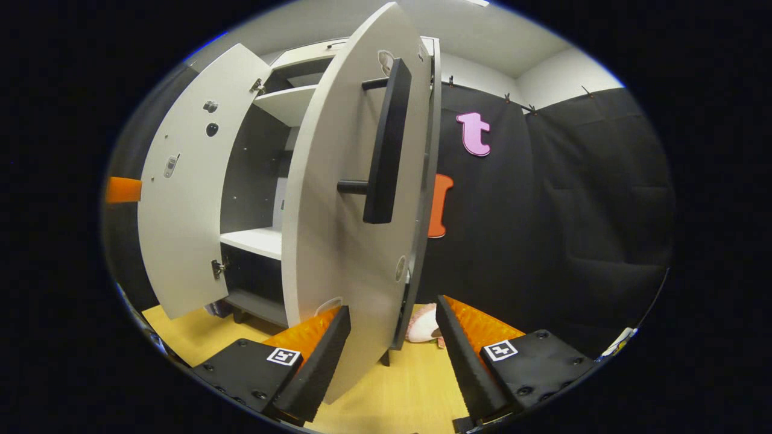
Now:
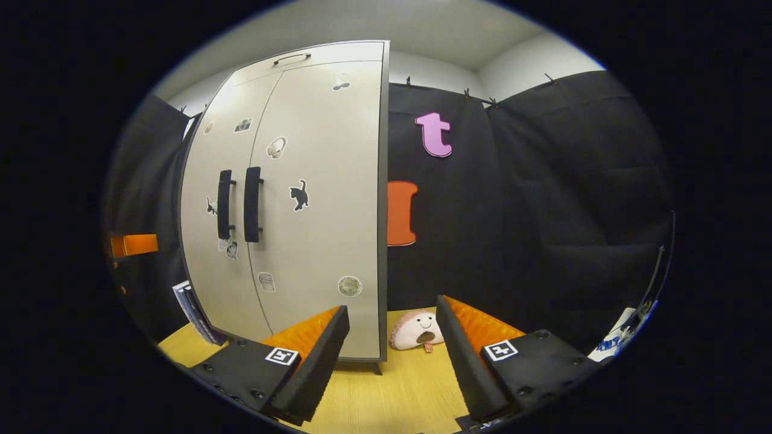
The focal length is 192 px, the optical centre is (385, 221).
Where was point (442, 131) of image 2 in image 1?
[482, 131]
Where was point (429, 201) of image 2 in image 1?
[462, 197]
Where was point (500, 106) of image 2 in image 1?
[539, 113]
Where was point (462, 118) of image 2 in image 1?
[502, 121]
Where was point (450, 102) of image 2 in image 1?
[491, 104]
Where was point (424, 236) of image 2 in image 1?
[453, 231]
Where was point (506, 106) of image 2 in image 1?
[545, 114]
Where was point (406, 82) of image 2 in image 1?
[449, 80]
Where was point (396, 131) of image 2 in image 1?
[437, 124]
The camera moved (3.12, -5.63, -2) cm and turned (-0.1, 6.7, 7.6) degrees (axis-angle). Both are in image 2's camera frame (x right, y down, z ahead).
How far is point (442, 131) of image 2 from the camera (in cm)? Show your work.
Match in image 1: (482, 131)
Lens distortion: too large to triangulate
Depth by eye ≈ 87.2 cm
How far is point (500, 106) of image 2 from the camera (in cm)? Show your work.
Match in image 1: (539, 113)
Lens distortion: too large to triangulate
Depth by eye ≈ 82.0 cm
